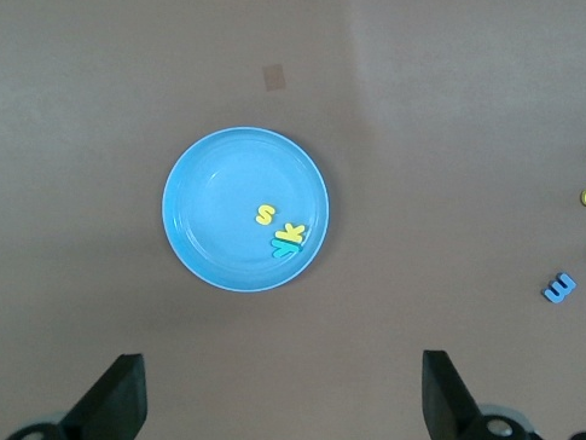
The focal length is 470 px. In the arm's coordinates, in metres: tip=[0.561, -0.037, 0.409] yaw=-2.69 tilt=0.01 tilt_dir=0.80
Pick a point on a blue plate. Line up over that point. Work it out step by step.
Blue plate: at (241, 169)
Going straight down, the gripper lands at: (311, 204)
Offset right in the image ~ -0.086 m
Offset up in the image ~ 0.044 m
Image right, in the arm's axes = (cos(yaw), sin(yaw)) = (cos(-2.69), sin(-2.69)) = (-0.900, -0.436)
Image up, in the arm's axes = (-sin(yaw), cos(yaw)) = (0.436, -0.900)
Move = offset right * image right + offset up * image up = -0.086 * (-0.900, -0.436) + 0.044 * (0.436, -0.900) = (0.097, -0.002) m
New position = tip + move = (0.561, -0.037) + (0.097, -0.002) = (0.658, -0.039) m
Distance to move = sqrt(0.097**2 + (-0.002)**2) = 0.097 m
Lined up before the move (within 0.02 m)? 0.097 >= 0.02, so no
